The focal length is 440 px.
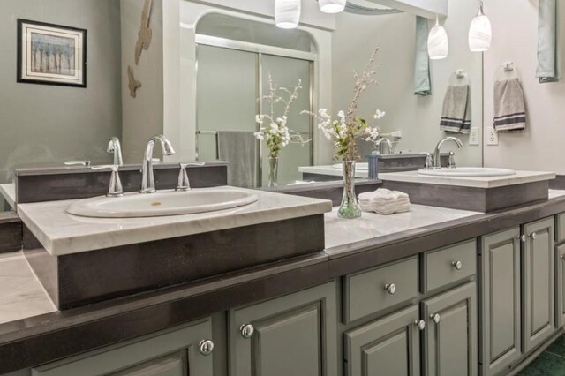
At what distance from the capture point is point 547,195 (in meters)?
2.27

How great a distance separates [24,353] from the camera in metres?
0.75

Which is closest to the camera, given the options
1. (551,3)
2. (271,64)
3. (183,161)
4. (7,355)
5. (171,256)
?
(7,355)

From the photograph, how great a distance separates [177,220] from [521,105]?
239 centimetres

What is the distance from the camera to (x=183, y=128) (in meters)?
1.70

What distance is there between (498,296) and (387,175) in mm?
782

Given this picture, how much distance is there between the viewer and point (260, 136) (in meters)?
1.93

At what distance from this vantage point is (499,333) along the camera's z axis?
1877 millimetres

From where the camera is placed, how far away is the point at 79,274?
2.76 ft

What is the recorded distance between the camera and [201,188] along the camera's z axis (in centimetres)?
164

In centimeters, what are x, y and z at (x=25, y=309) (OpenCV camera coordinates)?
(-50, 24, 85)

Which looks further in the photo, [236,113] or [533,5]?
[533,5]

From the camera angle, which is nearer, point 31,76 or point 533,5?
point 31,76

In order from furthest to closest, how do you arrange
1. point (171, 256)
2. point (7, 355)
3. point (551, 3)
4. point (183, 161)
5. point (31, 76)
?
point (551, 3), point (183, 161), point (31, 76), point (171, 256), point (7, 355)

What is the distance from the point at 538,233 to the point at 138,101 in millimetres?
1920

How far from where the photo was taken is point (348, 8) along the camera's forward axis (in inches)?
90.5

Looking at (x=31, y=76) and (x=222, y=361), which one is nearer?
(x=222, y=361)

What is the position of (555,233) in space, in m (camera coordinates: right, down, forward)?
(1.42, 0.24, 2.27)

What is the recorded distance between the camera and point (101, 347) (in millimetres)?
836

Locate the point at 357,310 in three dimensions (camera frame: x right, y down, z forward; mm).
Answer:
(225, 368, 1317)

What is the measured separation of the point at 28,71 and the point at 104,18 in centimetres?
30

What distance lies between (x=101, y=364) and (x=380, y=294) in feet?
2.81

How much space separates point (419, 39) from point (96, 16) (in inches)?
75.7
